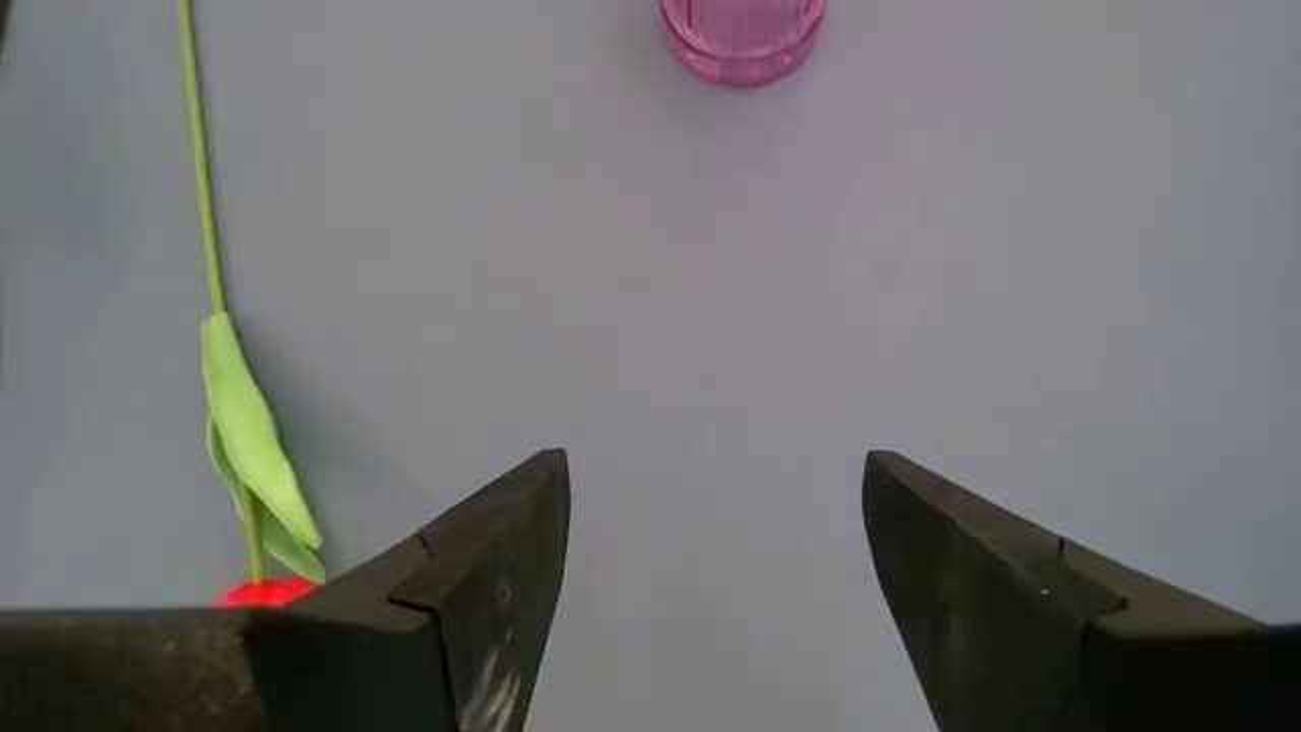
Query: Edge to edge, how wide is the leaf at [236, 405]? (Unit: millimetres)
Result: 18 millimetres
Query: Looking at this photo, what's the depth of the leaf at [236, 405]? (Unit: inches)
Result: 9.1 inches
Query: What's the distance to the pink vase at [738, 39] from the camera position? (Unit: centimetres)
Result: 23.1 centimetres
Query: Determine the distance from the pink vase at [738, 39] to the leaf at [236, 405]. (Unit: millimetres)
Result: 220 millimetres
